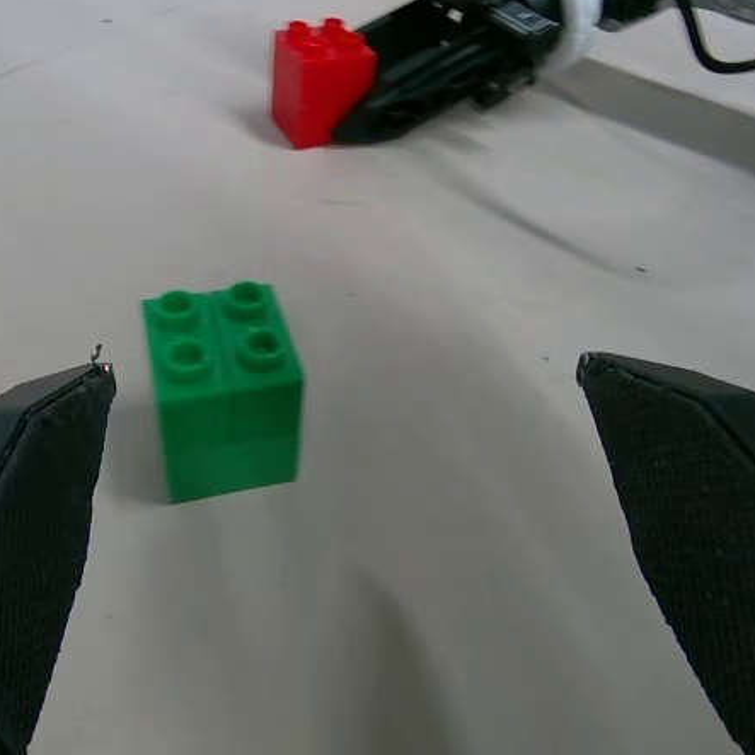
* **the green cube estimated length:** 0.05 metres
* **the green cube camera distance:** 0.14 metres
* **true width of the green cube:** 0.03 metres
